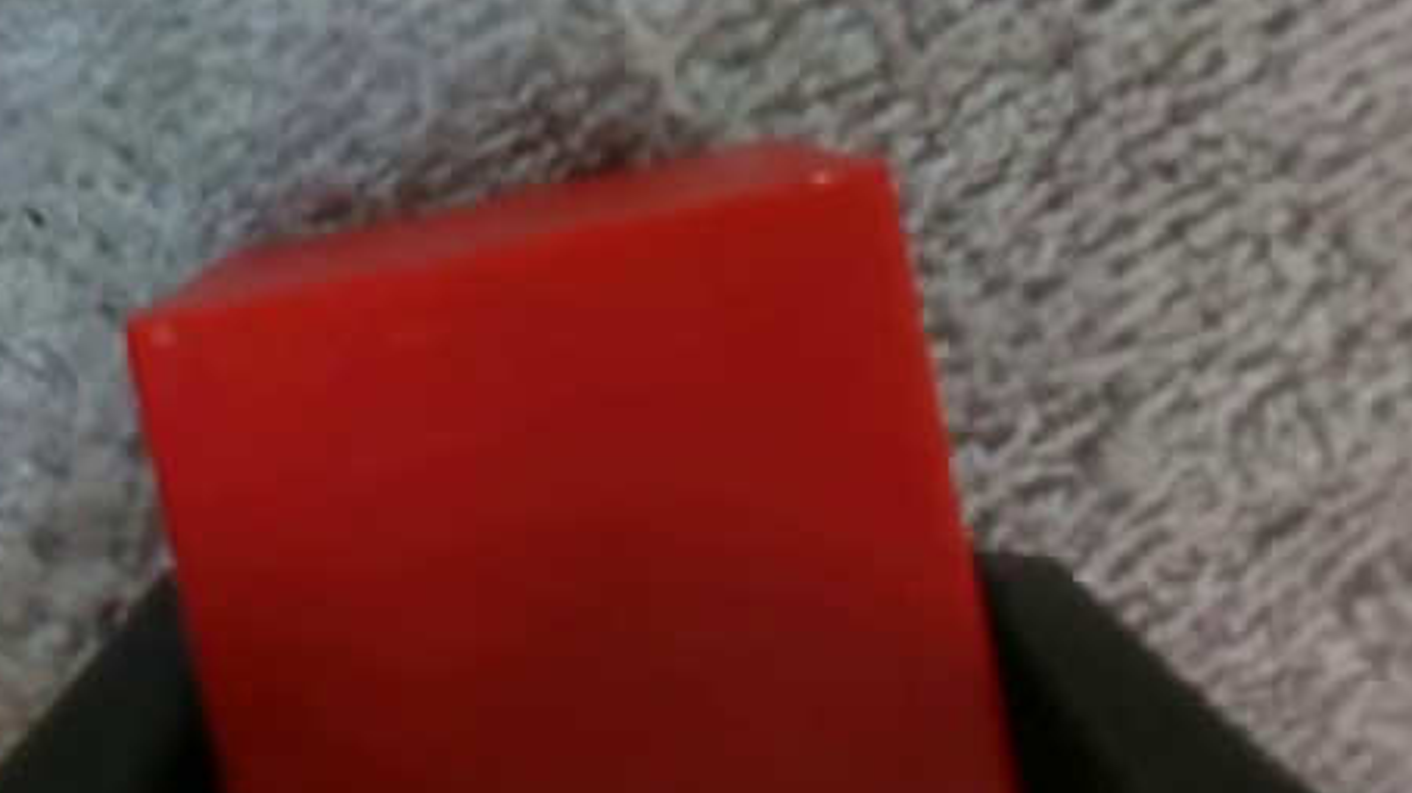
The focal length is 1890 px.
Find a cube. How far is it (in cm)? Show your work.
Position in the image: (570, 542)
Endpoints: (194, 651), (956, 499)
Apparent size = sqrt((956 - 194)^2 + (651 - 499)^2) = 777 px
Physical size: about 3.8 cm
Depth = focal length * physical size / apparent size = 1890 * 3.8 / 777 = 9.2 cm
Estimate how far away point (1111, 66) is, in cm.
12.5
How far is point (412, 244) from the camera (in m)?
0.103
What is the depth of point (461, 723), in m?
0.092
